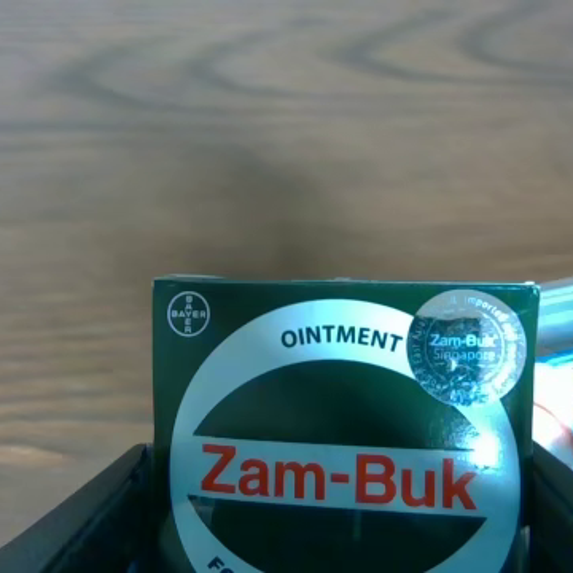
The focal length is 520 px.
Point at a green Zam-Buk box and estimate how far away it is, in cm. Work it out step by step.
Pixel: (343, 387)
Edges: (155, 424), (529, 431)
Size in pixels = √((529 − 155)² + (431 − 424)²) = 374 px
True size ≈ 5.9 cm
Distance from the camera = focal length × true size / size in pixels = 520 × 5.9 / 374 = 8.2 cm
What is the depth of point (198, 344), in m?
0.084
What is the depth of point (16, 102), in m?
0.344
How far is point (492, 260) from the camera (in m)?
0.324
